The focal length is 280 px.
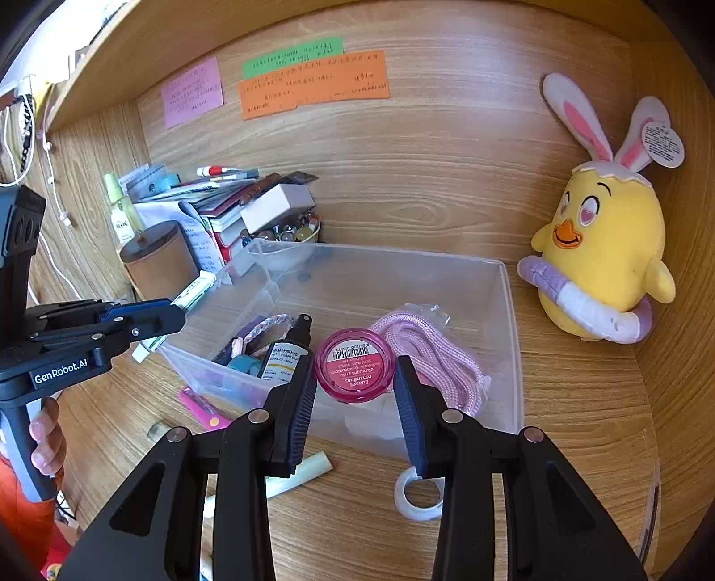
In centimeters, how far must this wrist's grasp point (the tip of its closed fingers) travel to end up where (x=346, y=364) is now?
1.1

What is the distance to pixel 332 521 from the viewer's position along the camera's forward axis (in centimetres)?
13.9

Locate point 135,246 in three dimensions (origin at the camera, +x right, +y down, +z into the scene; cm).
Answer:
(-26.5, -6.1, 25.7)

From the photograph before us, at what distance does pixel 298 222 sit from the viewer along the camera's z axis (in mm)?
346

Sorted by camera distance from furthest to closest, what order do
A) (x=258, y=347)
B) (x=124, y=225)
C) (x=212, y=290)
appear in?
(x=124, y=225)
(x=258, y=347)
(x=212, y=290)

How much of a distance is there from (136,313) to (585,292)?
1.057 feet

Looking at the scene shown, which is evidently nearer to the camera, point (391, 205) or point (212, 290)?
point (212, 290)

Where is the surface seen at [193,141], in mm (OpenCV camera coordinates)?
(-268, -263, 355)

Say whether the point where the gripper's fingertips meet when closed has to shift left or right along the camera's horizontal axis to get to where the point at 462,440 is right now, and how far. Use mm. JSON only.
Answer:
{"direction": "right", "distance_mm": 29}

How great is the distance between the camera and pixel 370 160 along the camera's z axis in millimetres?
317

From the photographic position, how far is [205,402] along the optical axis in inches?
8.59

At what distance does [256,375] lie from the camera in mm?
197

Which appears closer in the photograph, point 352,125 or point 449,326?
point 449,326

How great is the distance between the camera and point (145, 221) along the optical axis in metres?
0.310

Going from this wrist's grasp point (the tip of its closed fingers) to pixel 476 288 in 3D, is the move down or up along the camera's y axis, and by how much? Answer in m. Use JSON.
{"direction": "up", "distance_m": 0.044}

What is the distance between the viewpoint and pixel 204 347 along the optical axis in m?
0.231

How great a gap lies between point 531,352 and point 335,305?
0.700 ft

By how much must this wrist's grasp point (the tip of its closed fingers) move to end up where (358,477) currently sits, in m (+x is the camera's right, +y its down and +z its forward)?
(0.003, 0.091, 0.035)

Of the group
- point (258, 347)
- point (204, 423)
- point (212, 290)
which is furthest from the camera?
point (258, 347)

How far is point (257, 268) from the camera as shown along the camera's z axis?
301mm

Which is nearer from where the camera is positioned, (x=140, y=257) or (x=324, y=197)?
(x=140, y=257)

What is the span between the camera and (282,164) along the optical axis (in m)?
0.353

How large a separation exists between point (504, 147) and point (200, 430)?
1.412 feet

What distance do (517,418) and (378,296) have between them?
0.191 metres

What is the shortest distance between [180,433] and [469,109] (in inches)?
14.01

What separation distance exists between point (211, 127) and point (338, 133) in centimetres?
21.6

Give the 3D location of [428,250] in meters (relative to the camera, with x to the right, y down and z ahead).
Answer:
(0.105, -0.063, 0.367)
